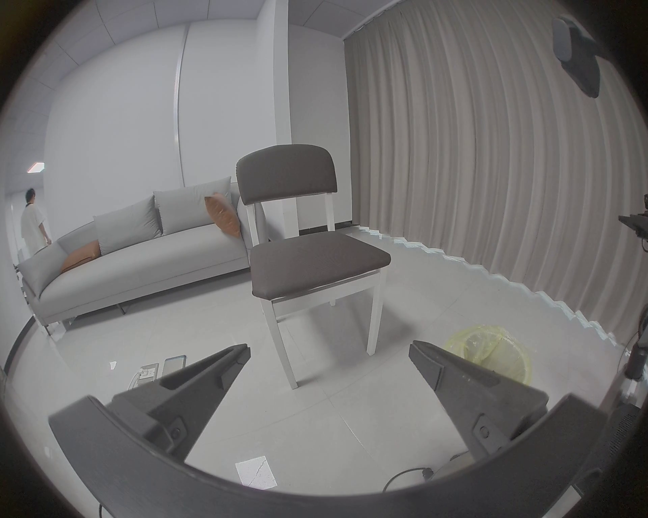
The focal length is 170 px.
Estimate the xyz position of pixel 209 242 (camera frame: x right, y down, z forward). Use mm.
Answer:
(-736, -115, 1006)

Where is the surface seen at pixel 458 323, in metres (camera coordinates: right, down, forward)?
(0.692, 0.323, 0.732)

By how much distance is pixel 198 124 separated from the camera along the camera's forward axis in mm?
1212

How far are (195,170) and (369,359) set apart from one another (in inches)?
82.05

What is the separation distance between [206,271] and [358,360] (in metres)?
1.079

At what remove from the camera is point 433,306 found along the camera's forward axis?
0.879m

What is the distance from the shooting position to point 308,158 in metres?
0.629

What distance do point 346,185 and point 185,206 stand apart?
1.916 metres

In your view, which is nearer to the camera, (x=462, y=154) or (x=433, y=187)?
(x=462, y=154)

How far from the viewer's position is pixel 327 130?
1.882 metres

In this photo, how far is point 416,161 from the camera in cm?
141.3

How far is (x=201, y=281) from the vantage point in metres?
1.285

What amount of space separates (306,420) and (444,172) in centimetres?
189.0

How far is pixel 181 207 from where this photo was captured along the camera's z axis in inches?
47.07

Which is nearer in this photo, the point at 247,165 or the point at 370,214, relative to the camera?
the point at 247,165

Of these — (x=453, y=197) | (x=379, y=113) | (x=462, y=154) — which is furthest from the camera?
(x=379, y=113)

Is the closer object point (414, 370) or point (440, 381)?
point (440, 381)

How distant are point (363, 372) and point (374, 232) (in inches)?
73.84

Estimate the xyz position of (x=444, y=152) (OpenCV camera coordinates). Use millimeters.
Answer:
(1049, -941, 1179)

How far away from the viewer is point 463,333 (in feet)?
1.394

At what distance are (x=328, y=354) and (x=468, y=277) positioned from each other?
118.8 cm

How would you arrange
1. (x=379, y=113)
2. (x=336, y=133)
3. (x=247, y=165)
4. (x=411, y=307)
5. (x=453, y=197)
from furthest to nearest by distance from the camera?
1. (x=336, y=133)
2. (x=379, y=113)
3. (x=453, y=197)
4. (x=411, y=307)
5. (x=247, y=165)

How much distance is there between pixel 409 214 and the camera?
1.668m
